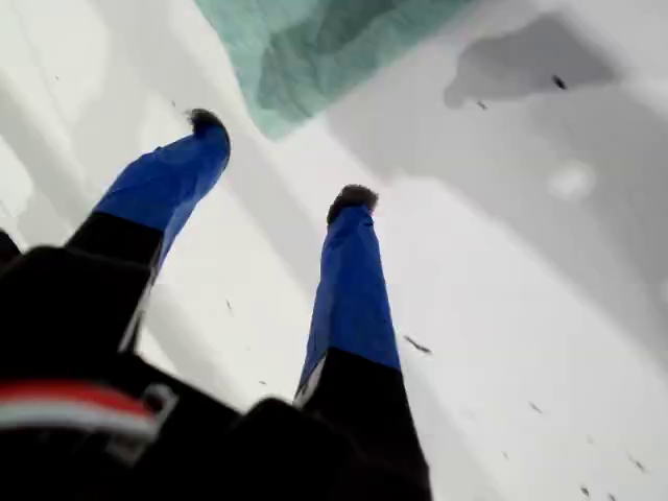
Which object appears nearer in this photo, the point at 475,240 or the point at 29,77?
the point at 475,240

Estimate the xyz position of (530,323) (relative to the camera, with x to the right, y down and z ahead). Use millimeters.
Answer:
(80, 29, 205)

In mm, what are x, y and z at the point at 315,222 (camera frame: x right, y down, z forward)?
(-7, -14, 249)

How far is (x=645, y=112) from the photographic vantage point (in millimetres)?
149

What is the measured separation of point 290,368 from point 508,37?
232mm

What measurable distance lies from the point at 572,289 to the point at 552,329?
0.81 inches

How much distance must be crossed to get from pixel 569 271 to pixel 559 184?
3.4cm

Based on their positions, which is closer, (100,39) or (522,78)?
(522,78)

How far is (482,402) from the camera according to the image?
0.24m

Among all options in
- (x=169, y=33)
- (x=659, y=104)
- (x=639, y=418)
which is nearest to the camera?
(x=659, y=104)

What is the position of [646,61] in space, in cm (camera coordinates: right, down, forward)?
(8.7, -5.2, 14.3)

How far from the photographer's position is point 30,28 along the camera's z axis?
0.31 m

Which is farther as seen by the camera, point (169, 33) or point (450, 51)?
point (169, 33)

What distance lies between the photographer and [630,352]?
186 millimetres

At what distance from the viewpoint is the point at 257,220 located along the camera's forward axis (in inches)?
10.79

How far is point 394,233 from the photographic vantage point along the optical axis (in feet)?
0.73

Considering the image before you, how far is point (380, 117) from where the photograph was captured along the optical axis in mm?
200

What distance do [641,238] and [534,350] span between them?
0.213ft

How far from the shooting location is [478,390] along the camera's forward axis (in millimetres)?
239

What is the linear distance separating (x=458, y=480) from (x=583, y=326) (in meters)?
0.13

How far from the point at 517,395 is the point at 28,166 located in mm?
384

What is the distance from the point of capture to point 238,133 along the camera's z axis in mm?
250

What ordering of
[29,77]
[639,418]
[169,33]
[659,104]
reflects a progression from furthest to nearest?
1. [29,77]
2. [169,33]
3. [639,418]
4. [659,104]
